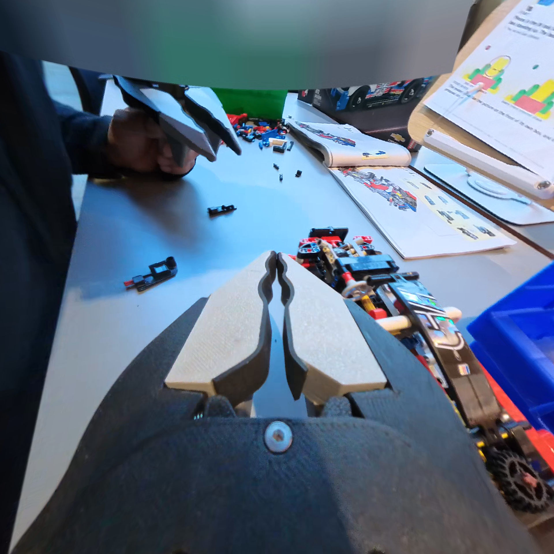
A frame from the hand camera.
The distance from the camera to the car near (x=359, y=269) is 18.7 cm.
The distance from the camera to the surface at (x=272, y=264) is 12.4 cm.
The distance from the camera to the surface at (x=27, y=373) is 16.1 cm.
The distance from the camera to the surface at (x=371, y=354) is 7.3 cm.
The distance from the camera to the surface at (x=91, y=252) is 23.0 cm.
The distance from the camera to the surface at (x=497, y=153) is 36.2 cm.
